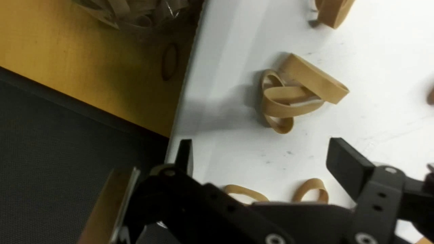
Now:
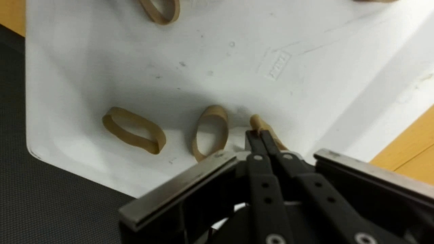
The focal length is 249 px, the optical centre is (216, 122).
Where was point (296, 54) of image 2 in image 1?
[382, 140]
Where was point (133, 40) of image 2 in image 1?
[252, 140]
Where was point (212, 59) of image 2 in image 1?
[313, 148]
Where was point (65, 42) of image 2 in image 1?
[199, 145]
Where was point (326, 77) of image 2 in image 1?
[407, 154]
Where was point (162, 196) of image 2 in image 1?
on the gripper
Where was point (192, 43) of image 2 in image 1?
[298, 139]
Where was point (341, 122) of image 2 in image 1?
hidden
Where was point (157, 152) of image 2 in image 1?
hidden
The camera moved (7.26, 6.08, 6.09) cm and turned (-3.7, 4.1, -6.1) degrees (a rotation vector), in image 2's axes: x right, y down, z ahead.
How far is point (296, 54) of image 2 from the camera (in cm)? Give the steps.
Same point in image 1: (382, 140)
Lens distortion: small
Without the rotation = (382, 140) rotated by (3.7, -4.1, 6.1) degrees = (355, 139)
Shift in y = 139 − 54 = 85 px
Pixels from centre = 139 − 122 = 17 px
Depth = (focal length × move down − pixels from centre × move ahead) / shift = (249 × 6.08 − 17 × 6.09) / 85 = (1513.92 − 103.53) / 85 = 1410.39 / 85 = 16.6 cm
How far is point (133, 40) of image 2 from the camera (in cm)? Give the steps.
Same point in image 1: (252, 140)
Lens distortion: small
Without the rotation = (252, 140) rotated by (3.7, -4.1, 6.1) degrees = (233, 127)
Shift in x = 233 − 133 = 100 px
Pixels from centre = 233 − 216 = 17 px
Depth = (focal length × move right − pixels from centre × move ahead) / shift = (249 × 7.26 − 17 × 6.09) / 100 = (1807.74 − 103.53) / 100 = 1704.21 / 100 = 17.0 cm
